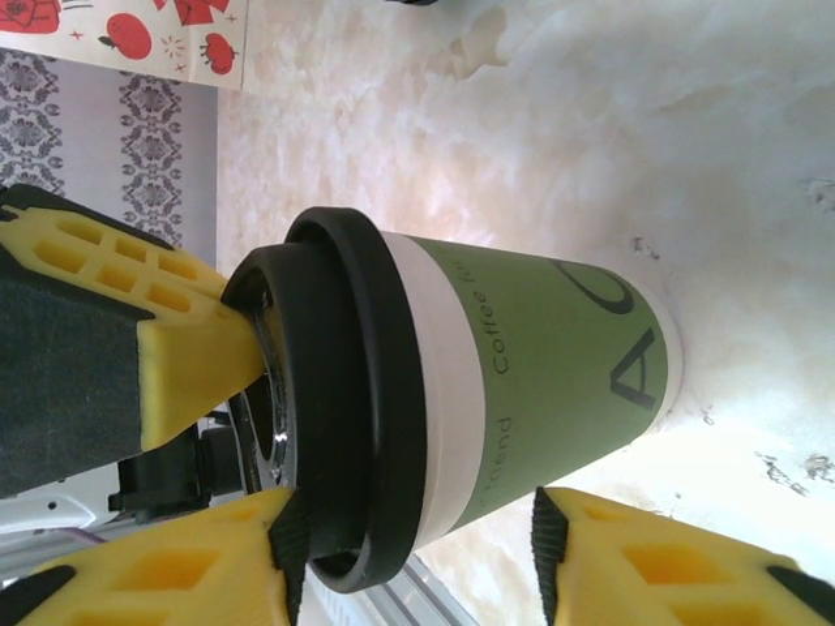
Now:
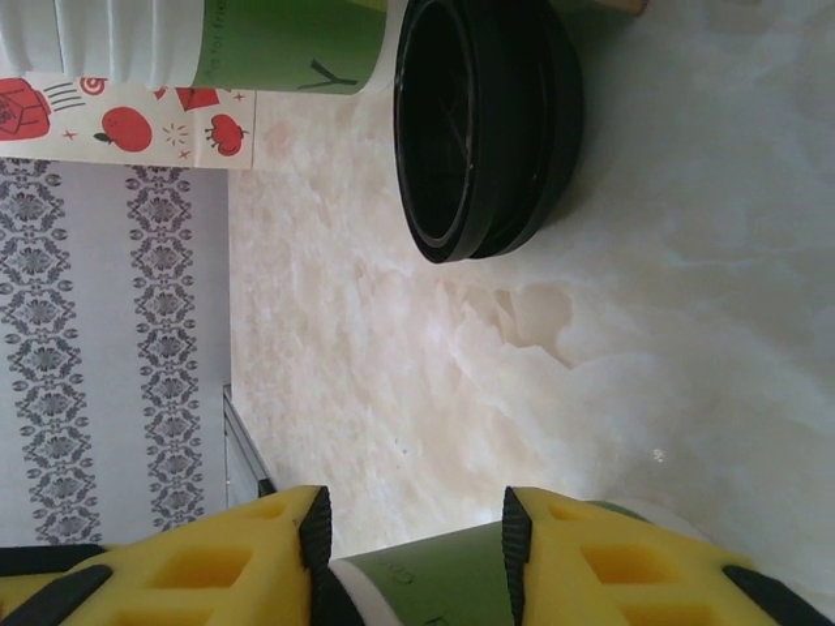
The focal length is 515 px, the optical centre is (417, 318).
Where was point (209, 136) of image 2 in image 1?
[203, 53]
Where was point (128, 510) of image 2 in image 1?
hidden
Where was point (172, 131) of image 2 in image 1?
[170, 43]
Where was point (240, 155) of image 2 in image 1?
[231, 75]
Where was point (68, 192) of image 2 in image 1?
[66, 122]
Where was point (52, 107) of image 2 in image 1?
[62, 5]
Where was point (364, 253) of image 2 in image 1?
[344, 92]
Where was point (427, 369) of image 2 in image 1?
[397, 154]
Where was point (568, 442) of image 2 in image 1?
[507, 126]
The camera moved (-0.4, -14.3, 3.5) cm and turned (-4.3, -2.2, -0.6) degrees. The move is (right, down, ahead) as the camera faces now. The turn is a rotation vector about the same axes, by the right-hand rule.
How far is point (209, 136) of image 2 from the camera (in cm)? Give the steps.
Same point in image 1: (203, 53)
Lens distortion: small
Corrected for the turn = (203, 53) rotated by (4.3, 2.2, 0.6) degrees = (220, 4)
Disparity in y = 4 - 136 = -132 px
Pixels from centre = 4 - 318 = -314 px
Depth = (focal length × move down - pixels from centre × move ahead) / disparity = (515 × (-14.3) - (-314) × 3.5) / (-132) = (-7364.5 - (-1099)) / (-132) = -6265.5 / (-132) = 47.5 cm
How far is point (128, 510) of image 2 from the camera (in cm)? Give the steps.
Same point in image 1: hidden, so can't triangulate
Depth ≈ 70.6 cm
